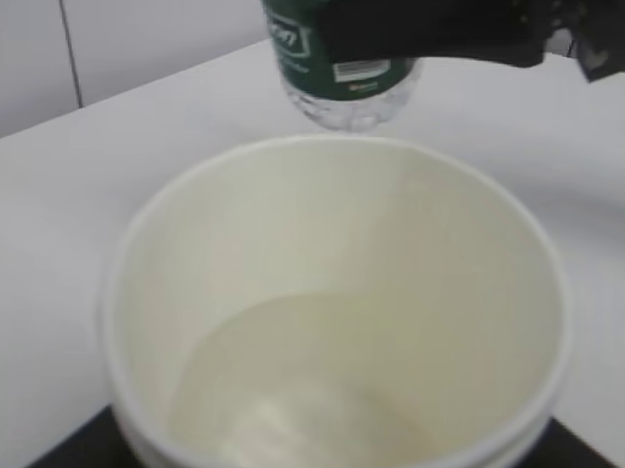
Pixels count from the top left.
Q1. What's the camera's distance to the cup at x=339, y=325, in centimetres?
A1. I'd estimate 14cm.

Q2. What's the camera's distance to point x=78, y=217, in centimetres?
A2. I'd estimate 31cm.

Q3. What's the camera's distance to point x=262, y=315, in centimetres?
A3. I'd estimate 13cm.

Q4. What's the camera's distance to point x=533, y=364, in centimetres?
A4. I'd estimate 9cm.

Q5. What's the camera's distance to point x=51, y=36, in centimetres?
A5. I'd estimate 40cm.

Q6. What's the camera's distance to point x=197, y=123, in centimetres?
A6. I'd estimate 42cm.

